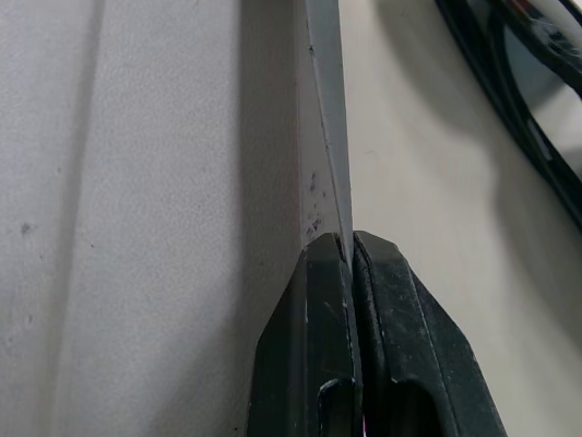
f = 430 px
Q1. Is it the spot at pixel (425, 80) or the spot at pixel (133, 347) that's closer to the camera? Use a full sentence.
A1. Between the spot at pixel (425, 80) and the spot at pixel (133, 347), the one more in the foreground is the spot at pixel (133, 347).

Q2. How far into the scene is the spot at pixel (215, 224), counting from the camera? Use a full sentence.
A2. The spot at pixel (215, 224) has a depth from the camera of 105 mm.

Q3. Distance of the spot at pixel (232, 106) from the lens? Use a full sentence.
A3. As far as I can tell, the spot at pixel (232, 106) is 121 mm from the camera.

